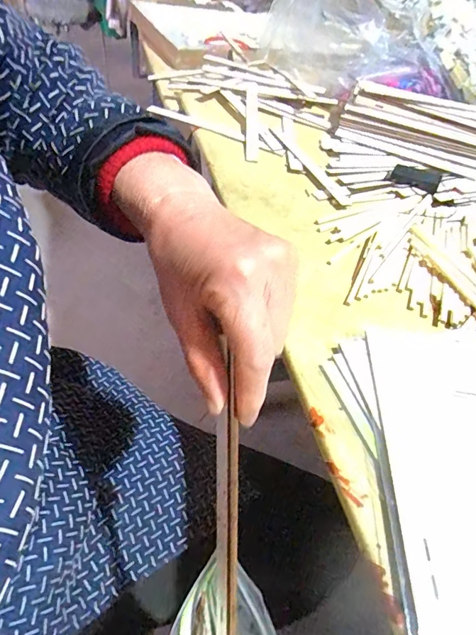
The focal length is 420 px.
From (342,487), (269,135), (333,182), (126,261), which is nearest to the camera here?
(342,487)

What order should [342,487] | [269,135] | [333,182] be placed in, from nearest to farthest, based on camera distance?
1. [342,487]
2. [333,182]
3. [269,135]

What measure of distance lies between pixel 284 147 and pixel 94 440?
41.1 cm

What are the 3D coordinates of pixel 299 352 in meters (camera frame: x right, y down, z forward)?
(0.047, 0.026, 0.320)

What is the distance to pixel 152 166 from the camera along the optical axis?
269mm

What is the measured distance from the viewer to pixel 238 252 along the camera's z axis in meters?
0.209

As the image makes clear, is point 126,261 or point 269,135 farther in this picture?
point 126,261

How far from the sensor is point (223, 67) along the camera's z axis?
0.663 meters

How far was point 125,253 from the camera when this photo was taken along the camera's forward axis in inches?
47.75

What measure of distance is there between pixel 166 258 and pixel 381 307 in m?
0.216

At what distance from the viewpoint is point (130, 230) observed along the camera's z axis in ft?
0.929

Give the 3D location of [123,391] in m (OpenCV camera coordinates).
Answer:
(-0.126, 0.081, 0.471)

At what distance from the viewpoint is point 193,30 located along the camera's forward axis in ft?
2.719

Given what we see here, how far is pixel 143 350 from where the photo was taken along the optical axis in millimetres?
1153

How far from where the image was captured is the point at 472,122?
1.801 ft

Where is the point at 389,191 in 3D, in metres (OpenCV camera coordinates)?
(0.183, -0.152, 0.498)

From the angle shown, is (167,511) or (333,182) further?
(333,182)

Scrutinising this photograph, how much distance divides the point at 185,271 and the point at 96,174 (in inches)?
4.01

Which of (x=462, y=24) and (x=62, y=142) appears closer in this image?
(x=62, y=142)

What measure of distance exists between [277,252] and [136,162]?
4.62 inches

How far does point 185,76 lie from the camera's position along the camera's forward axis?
2.192 feet

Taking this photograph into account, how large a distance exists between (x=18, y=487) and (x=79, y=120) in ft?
0.742

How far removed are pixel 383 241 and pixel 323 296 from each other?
0.363 ft
